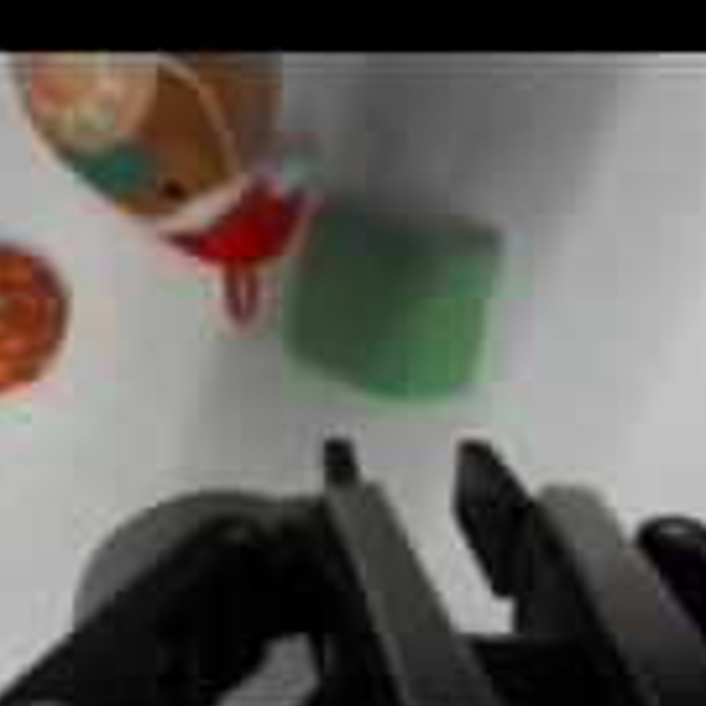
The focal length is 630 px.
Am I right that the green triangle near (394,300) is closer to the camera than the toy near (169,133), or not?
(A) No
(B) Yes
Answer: A
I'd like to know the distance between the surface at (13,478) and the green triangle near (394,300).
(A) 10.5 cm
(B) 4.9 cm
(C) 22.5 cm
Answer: C
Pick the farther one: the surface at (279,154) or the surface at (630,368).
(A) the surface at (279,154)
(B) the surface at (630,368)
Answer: B
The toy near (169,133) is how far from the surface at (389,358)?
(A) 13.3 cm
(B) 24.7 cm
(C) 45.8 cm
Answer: A
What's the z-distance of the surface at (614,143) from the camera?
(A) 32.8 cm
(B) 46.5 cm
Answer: A
